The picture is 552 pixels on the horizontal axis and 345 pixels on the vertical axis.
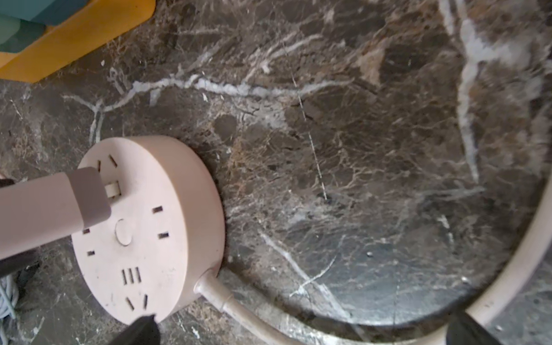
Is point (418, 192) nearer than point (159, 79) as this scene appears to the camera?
Yes

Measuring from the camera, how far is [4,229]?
133 mm

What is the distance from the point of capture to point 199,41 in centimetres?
17.6

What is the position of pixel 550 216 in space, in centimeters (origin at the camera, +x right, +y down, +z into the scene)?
(9.8, 1.5, 10.2)

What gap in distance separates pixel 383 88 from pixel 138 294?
0.537ft

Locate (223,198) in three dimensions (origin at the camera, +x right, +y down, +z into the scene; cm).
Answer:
(-2.9, 1.3, 18.0)

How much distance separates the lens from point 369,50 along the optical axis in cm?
12.8

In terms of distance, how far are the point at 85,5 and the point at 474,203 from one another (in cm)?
21.4

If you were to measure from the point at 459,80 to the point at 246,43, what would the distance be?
0.341 feet

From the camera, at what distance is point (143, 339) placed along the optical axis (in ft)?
0.306

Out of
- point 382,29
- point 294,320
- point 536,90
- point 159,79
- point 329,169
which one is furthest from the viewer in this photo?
point 159,79

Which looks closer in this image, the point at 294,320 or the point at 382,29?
the point at 382,29

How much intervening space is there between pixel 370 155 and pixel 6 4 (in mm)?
191

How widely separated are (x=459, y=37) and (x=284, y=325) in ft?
0.501

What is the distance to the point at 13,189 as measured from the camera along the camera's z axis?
0.137 m

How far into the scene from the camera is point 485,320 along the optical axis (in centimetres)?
11.4

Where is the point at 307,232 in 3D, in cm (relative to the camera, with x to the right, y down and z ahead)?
(1.7, 2.8, 15.5)

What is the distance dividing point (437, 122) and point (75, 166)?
0.256 meters

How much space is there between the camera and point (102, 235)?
19.2cm

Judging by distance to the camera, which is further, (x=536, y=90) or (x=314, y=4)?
(x=314, y=4)

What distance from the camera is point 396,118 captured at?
12.6cm

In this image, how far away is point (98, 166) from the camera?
185 mm

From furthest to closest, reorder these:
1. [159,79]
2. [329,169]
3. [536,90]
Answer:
[159,79]
[329,169]
[536,90]
